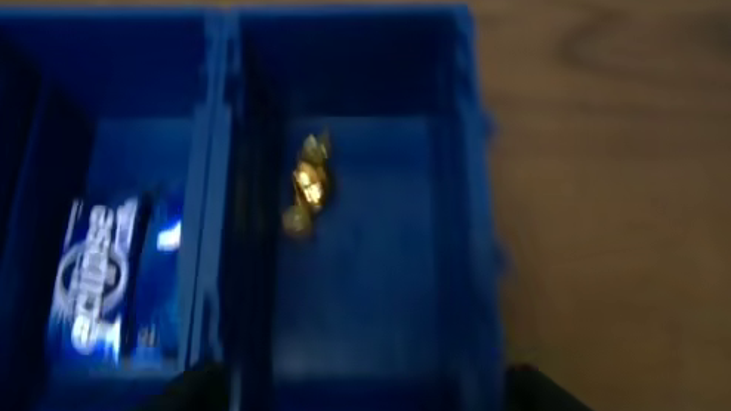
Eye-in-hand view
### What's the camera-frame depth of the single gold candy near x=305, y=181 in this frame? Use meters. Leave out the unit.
0.244

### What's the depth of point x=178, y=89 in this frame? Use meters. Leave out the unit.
0.239

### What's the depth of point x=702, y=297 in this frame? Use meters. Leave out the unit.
0.238

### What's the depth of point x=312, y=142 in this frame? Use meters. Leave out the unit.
0.257

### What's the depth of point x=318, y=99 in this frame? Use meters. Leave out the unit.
0.246

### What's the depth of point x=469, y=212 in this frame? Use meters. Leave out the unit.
0.165

